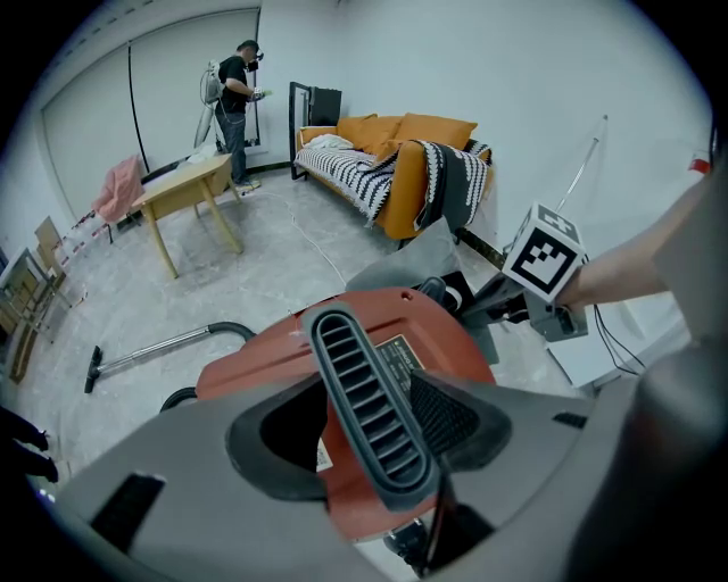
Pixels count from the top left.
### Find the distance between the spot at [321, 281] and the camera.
0.74 m

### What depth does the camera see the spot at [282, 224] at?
1.03 m

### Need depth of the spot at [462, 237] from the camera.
1.15 m

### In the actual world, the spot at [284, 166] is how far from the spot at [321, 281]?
2.48 m

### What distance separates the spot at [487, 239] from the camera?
1.00 m

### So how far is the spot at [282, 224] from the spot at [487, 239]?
1.36 m

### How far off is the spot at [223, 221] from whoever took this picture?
0.68 m

